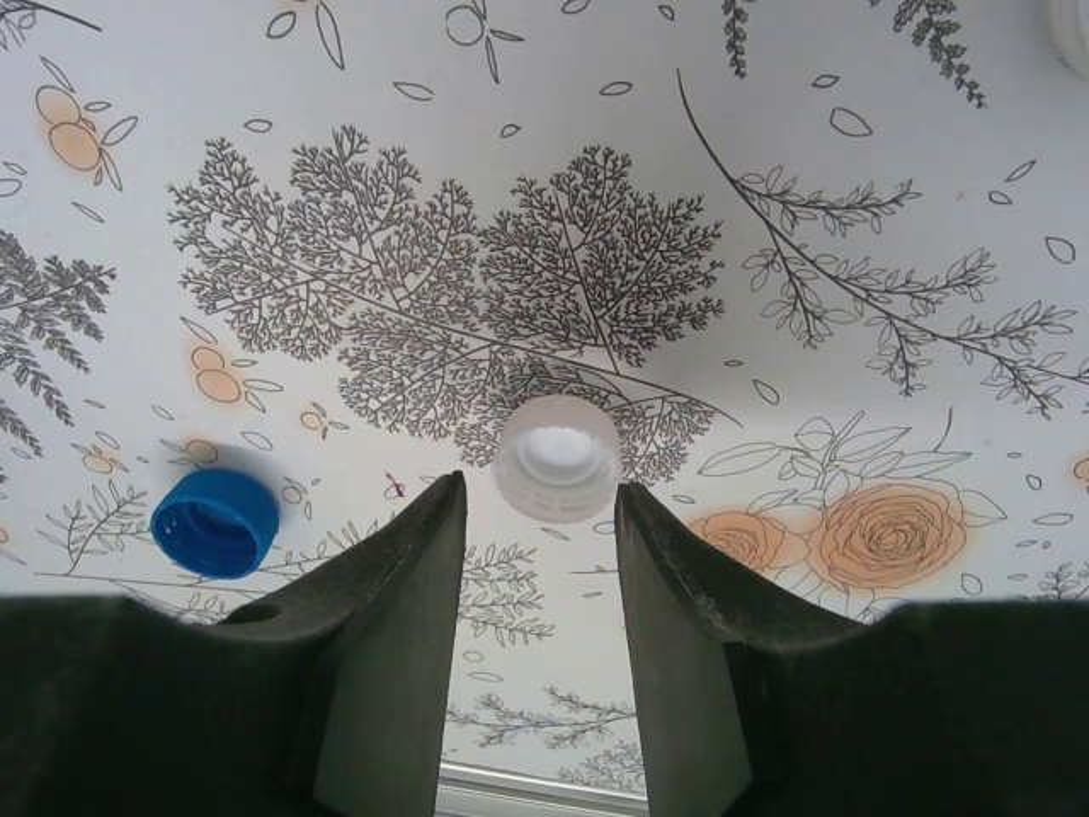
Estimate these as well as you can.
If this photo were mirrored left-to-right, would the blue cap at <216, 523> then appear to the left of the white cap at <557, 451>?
no
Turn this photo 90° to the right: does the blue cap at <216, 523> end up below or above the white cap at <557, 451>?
above
